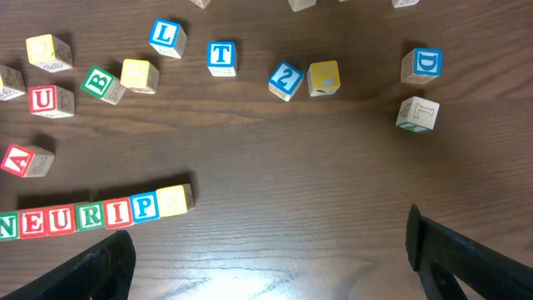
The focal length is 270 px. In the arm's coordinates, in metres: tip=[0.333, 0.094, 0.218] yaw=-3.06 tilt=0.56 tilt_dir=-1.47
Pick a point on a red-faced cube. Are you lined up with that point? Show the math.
Red-faced cube: at (51, 98)
Where the gripper would land: (267, 203)
Gap right in the image ~ -0.243 m
Gap up in the image ~ 0.116 m
Image right, in the arm's axes = (cos(yaw), sin(yaw)) = (cos(-3.06), sin(-3.06)) = (-0.997, -0.082)
Image up, in the arm's axes = (-sin(yaw), cos(yaw)) = (0.082, -0.997)
Move = gap right * image right + gap up * image up = -0.243 * (-0.997, -0.082) + 0.116 * (0.082, -0.997) = (0.252, -0.096) m
New position = tip + move = (0.333, 0.094) + (0.252, -0.096) = (0.585, -0.002) m
Distance to move = sqrt(0.252**2 + (-0.096)**2) = 0.270 m
Lined up (within 0.02 m)? 0.270 >= 0.02, so no
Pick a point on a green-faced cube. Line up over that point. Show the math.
Green-faced cube: at (102, 86)
Where the gripper would land: (267, 203)
Gap right in the image ~ -0.185 m
Gap up in the image ~ 0.131 m
Image right, in the arm's axes = (cos(yaw), sin(yaw)) = (cos(-3.06), sin(-3.06)) = (-0.997, -0.082)
Image up, in the arm's axes = (-sin(yaw), cos(yaw)) = (0.082, -0.997)
Move = gap right * image right + gap up * image up = -0.185 * (-0.997, -0.082) + 0.131 * (0.082, -0.997) = (0.195, -0.115) m
New position = tip + move = (0.333, 0.094) + (0.195, -0.115) = (0.528, -0.021) m
Distance to move = sqrt(0.195**2 + (-0.115)**2) = 0.226 m
Lined up already (within 0.02 m)? 0.226 >= 0.02, so no
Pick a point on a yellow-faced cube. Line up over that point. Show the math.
Yellow-faced cube: at (139, 78)
Where the gripper would land: (267, 203)
Gap right in the image ~ -0.143 m
Gap up in the image ~ 0.138 m
Image right, in the arm's axes = (cos(yaw), sin(yaw)) = (cos(-3.06), sin(-3.06)) = (-0.997, -0.082)
Image up, in the arm's axes = (-sin(yaw), cos(yaw)) = (0.082, -0.997)
Move = gap right * image right + gap up * image up = -0.143 * (-0.997, -0.082) + 0.138 * (0.082, -0.997) = (0.154, -0.126) m
New position = tip + move = (0.333, 0.094) + (0.154, -0.126) = (0.487, -0.032) m
Distance to move = sqrt(0.154**2 + (-0.126)**2) = 0.199 m
Lined up already (within 0.02 m)? 0.199 >= 0.02, so no
